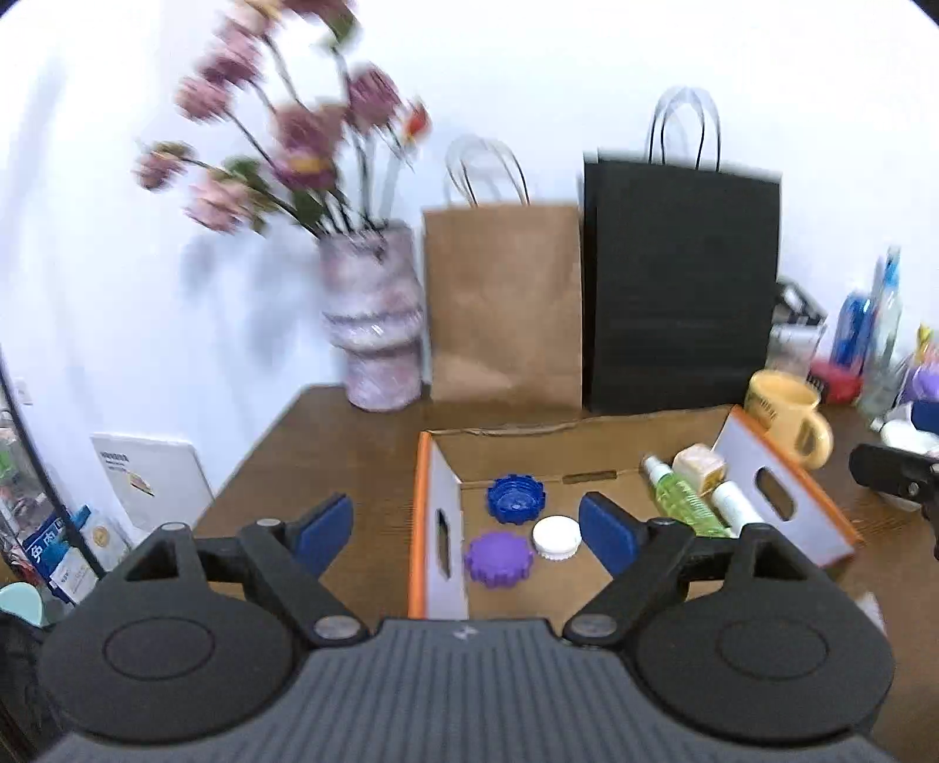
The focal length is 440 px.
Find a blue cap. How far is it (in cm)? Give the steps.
Pixel: (515, 499)
Opposite edges: (485, 497), (545, 501)
Apparent size = √((545 − 485)² + (501 − 497)²) = 60 px
Physical size ≈ 5.4 cm
Distance = focal length × physical size / apparent size = 440 × 5.4 / 60 = 39.6 cm
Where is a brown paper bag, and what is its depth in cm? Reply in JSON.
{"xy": [504, 306], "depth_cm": 55.6}
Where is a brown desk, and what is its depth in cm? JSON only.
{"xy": [329, 445], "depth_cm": 51.7}
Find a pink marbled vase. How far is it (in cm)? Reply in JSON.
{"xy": [375, 317], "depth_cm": 52.3}
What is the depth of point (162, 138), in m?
0.528
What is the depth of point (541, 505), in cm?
38.6
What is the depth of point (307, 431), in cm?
55.0
